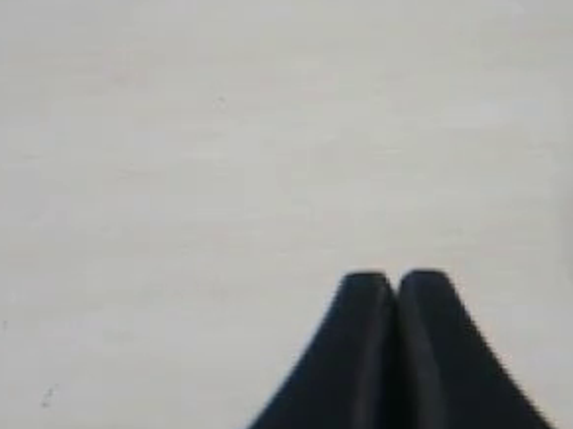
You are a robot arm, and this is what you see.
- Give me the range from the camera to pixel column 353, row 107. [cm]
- about 49.2 cm
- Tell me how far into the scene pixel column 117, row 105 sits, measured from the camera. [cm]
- about 49.5 cm
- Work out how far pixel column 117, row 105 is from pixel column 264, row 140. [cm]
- about 8.1 cm
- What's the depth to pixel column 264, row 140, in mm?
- about 470 mm
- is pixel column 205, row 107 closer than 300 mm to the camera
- no
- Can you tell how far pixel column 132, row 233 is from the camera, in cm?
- about 41.8 cm
